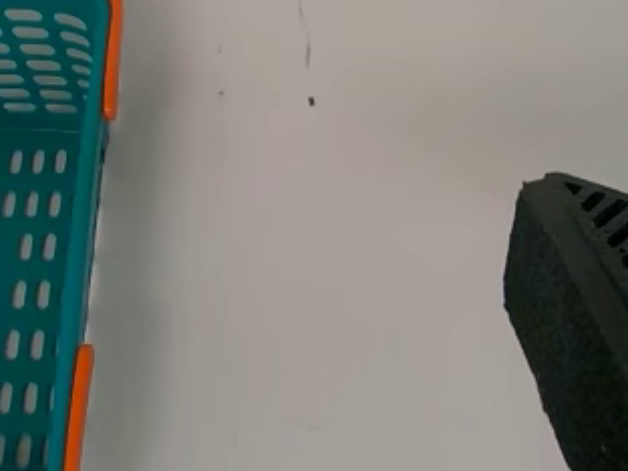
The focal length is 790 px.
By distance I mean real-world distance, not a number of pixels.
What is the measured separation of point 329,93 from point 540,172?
0.459 ft

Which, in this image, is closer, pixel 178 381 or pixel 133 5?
pixel 178 381

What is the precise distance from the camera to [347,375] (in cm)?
44.2

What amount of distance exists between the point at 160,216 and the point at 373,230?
0.13 m

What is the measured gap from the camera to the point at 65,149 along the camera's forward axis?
630mm

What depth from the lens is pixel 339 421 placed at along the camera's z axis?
1.422 ft

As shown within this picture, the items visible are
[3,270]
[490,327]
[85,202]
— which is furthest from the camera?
[3,270]

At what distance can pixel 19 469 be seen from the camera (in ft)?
1.81

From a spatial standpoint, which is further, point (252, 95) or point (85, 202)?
point (252, 95)

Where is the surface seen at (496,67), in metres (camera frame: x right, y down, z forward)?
(0.120, -0.110, 0.511)

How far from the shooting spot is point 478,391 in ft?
1.45

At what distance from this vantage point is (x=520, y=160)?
489 mm

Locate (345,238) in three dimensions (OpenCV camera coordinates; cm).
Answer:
(1.8, 0.1, 46.8)

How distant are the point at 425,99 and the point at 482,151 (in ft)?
0.16

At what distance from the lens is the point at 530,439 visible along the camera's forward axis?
0.43 metres

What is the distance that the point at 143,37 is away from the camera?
510 mm

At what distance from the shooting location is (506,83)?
19.95 inches

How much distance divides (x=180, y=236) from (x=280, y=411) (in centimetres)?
11.5

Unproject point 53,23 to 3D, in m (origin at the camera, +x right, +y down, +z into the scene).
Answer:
(-0.178, -0.144, 0.515)

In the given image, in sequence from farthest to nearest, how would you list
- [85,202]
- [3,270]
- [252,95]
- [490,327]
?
[3,270]
[252,95]
[490,327]
[85,202]

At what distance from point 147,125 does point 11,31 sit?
13.4cm

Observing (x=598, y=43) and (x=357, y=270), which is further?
(x=598, y=43)

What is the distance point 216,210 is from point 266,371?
99 millimetres
